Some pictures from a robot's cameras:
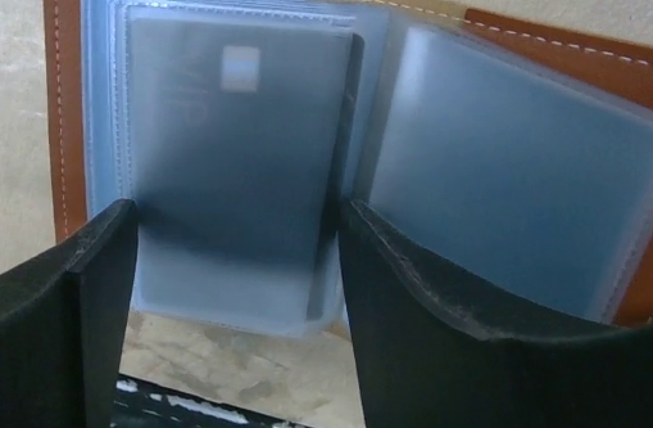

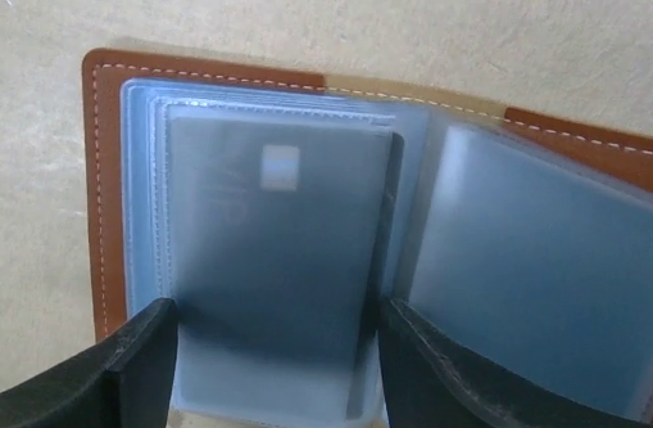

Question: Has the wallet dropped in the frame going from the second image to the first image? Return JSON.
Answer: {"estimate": "no"}

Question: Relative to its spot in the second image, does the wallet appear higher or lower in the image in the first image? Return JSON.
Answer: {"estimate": "higher"}

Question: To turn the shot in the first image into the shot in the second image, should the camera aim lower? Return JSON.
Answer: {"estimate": "no"}

